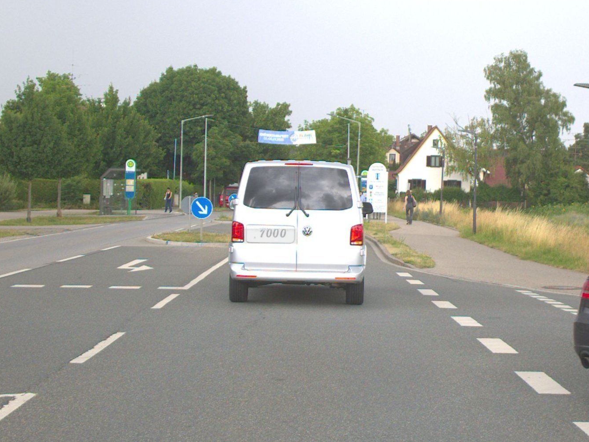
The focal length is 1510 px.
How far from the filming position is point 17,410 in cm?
1037

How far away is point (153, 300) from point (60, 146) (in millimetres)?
48749

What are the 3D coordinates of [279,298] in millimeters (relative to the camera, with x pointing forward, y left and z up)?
(21319, 204, -1083)

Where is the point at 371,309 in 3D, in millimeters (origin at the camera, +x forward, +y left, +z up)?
(20049, -1016, -1162)

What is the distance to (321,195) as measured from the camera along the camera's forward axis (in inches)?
782

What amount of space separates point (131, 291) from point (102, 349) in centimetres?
806

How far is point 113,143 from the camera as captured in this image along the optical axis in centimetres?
7749

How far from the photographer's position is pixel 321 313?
18.9 m

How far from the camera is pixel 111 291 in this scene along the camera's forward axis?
22.2 metres

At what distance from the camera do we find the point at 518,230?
165 feet

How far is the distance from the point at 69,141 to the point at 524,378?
57.9m

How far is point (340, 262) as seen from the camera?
19857 millimetres

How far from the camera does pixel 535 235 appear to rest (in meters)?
49.0

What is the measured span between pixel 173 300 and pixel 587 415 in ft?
35.1

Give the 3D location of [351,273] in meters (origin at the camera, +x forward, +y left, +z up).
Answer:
(19.81, -0.74, -0.69)

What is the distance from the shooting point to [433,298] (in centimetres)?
2226

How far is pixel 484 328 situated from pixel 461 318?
1339 millimetres
